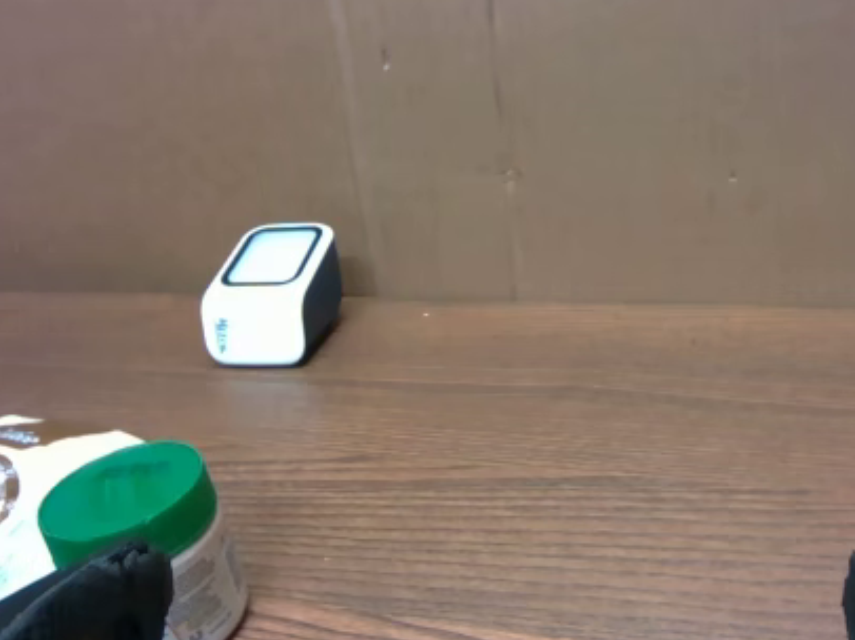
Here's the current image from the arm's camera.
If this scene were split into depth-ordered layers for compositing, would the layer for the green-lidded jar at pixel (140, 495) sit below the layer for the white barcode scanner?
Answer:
no
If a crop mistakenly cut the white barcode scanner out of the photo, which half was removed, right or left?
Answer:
left
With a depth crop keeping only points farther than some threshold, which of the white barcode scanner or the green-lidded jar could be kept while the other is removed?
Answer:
the white barcode scanner
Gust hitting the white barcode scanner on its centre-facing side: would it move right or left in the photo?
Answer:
left
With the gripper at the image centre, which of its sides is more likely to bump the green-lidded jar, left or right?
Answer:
left
